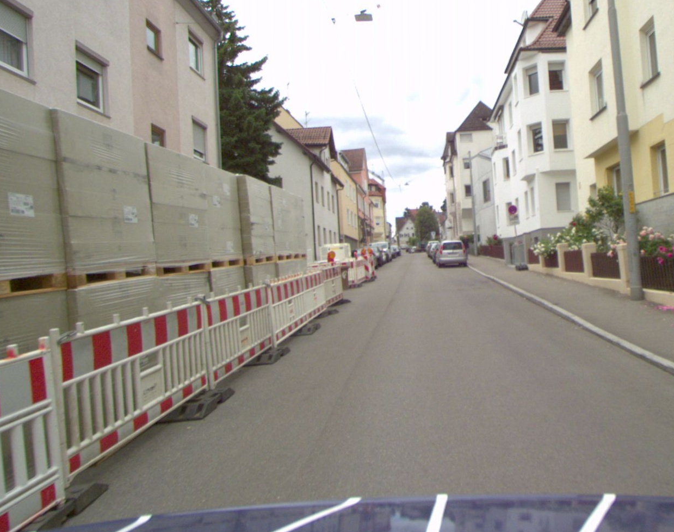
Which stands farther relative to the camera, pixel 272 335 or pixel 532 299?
pixel 532 299

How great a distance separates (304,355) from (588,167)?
627 inches

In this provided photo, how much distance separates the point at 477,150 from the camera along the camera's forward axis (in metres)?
55.1

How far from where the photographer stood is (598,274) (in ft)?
38.7

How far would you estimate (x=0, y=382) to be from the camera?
128 inches

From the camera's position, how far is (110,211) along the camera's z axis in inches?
191

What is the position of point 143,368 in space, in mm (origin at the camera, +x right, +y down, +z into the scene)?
(-1549, 873, 4742)

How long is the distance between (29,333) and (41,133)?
1425 millimetres

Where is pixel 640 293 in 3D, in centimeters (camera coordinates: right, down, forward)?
(619, 58, 899)

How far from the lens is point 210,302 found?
6691 millimetres

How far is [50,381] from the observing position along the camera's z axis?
3.74 meters

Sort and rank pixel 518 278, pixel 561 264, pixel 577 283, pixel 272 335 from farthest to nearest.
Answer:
pixel 518 278
pixel 561 264
pixel 577 283
pixel 272 335

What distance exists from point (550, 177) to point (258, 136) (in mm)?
14977

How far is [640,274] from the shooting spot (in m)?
9.07

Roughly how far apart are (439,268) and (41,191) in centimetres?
2605

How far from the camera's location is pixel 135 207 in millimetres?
5210

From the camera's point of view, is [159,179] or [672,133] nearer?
[159,179]

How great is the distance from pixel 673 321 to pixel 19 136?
887 cm

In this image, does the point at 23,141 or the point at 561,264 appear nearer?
the point at 23,141

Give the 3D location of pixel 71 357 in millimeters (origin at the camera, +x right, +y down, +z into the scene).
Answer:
(-1883, 672, 4256)

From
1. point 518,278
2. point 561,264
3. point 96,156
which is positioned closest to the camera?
point 96,156

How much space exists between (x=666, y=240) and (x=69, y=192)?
12891 mm

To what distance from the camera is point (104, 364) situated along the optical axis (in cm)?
424
